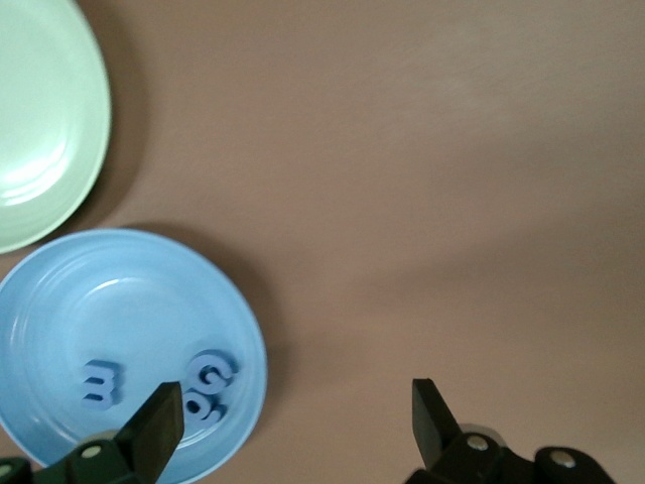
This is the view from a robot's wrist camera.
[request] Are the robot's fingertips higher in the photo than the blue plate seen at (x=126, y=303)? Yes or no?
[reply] No.
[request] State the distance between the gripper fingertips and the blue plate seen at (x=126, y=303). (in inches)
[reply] Distance is 7.2 in.
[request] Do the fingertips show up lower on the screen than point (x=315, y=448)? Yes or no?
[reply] No.
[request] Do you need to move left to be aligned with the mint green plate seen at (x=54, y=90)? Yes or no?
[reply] yes
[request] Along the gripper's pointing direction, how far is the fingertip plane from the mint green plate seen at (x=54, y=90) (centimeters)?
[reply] 11.6 cm in the pointing direction.
